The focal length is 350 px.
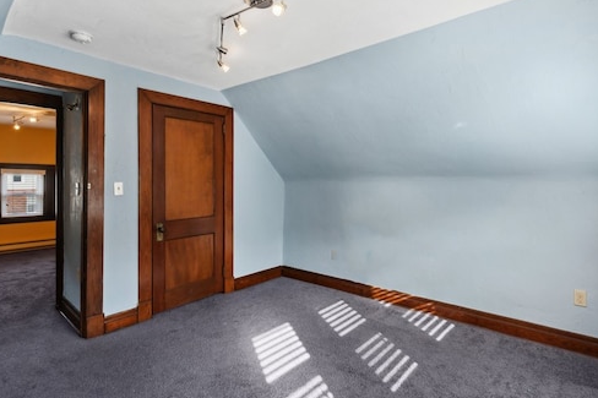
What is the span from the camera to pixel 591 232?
2448 mm

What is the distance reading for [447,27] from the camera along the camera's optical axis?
78.6 inches

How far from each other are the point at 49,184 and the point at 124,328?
525cm

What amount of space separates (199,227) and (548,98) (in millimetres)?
3146

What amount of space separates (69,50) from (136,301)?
6.90ft

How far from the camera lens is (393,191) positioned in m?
3.54

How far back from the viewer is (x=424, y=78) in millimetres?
2374

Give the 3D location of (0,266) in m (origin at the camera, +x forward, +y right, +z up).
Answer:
(5.43, -4.32, -0.96)

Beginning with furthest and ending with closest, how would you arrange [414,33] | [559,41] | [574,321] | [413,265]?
[413,265], [574,321], [414,33], [559,41]

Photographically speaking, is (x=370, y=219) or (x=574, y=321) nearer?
(x=574, y=321)

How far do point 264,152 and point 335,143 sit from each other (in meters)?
1.09

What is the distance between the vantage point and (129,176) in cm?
310

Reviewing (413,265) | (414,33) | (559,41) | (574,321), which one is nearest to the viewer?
(559,41)

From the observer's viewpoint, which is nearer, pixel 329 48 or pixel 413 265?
pixel 329 48

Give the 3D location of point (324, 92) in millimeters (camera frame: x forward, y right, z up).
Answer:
(2956, 222, 924)

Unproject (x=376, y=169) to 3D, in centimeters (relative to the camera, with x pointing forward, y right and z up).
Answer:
(352, 80, 31)

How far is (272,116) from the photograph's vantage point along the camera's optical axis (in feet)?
11.8

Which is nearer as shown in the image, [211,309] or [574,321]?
[574,321]

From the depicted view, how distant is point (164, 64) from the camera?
294 centimetres

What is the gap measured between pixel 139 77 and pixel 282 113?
1.31 metres

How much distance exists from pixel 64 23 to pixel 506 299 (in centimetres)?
378

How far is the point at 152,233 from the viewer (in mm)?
3282

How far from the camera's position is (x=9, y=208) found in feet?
21.5
